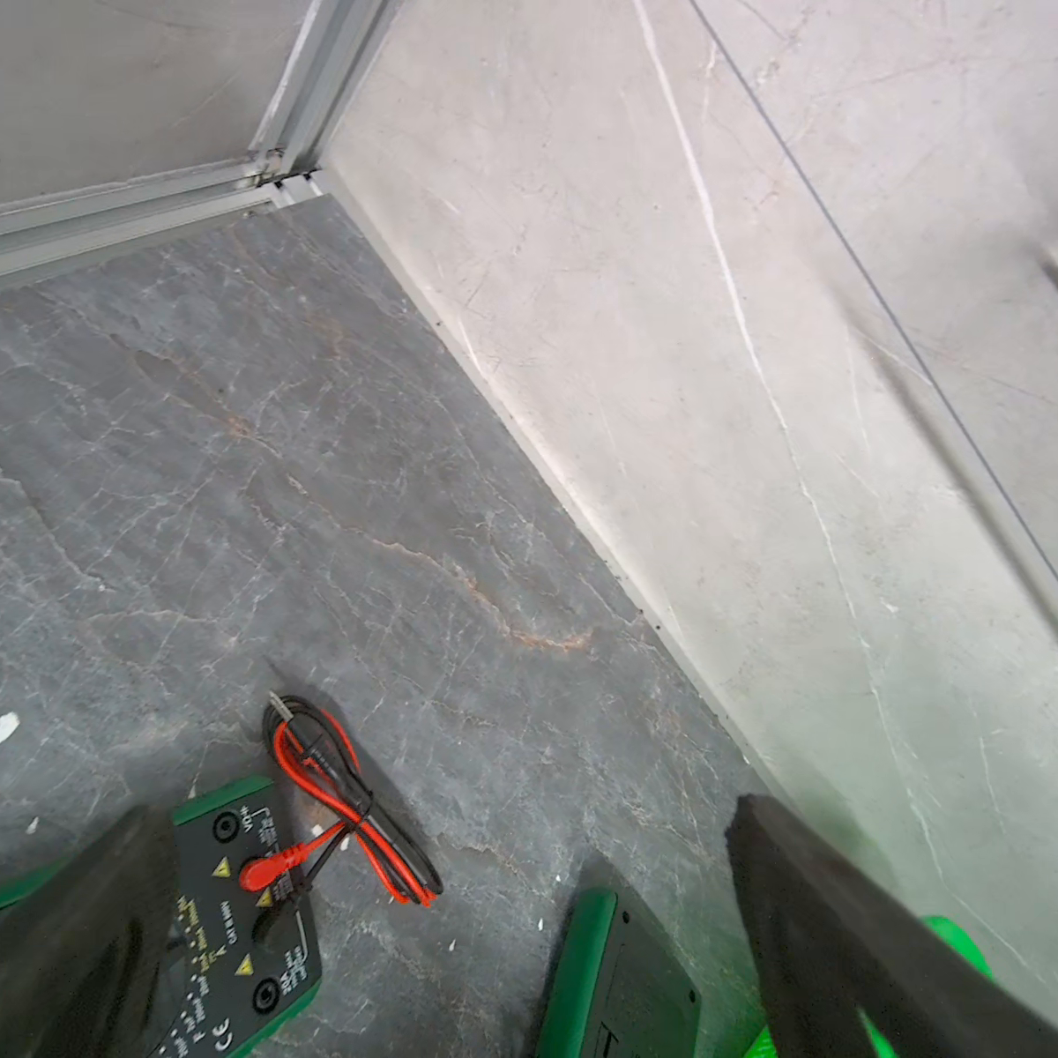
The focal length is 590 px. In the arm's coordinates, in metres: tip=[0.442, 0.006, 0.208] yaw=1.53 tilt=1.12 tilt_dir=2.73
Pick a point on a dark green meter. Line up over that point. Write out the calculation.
Dark green meter: pixel (241, 897)
Going straight down, the gripper lands at: (157, 860)
Gap right in the image ≈ 0.027 m
Gap up in the image ≈ -0.012 m
Image right, in the arm's axes = (cos(yaw), sin(yaw)) = (cos(1.53), sin(1.53)) = (0.041, 0.999)
Image up, in the arm's axes = (-sin(yaw), cos(yaw)) = (-0.999, 0.041)
Move = gap right · image right + gap up · image up = 0.027 · (0.041, 0.999) + (-0.012) · (-0.999, 0.041) = (0.013, 0.026) m
New position = tip + move = (0.442, 0.006) + (0.013, 0.026) = (0.455, 0.032) m
Distance to move = √(0.013² + 0.026²) = 0.029 m
Lined up before the move (within 0.02 m)? 0.029 ≥ 0.02, so no
